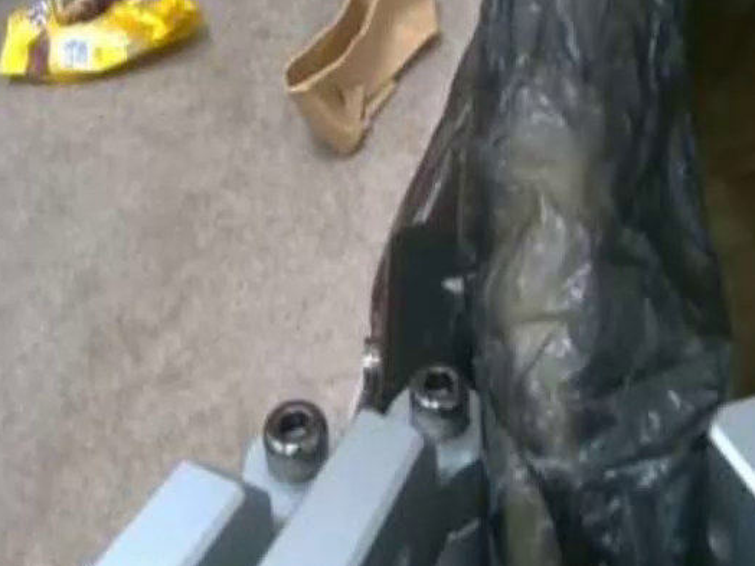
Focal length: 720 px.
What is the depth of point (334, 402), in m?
0.482
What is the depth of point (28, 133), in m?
0.635
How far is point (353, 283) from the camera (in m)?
0.535
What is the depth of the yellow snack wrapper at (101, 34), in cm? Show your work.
Physical size ≈ 18.9 cm
Edges: (0, 47), (202, 23)
Apparent size = √((202 - 0)² + (47 - 23)²) = 203 px
Distance = focal length × physical size / apparent size = 720 × 18.9 / 203 = 67.0 cm
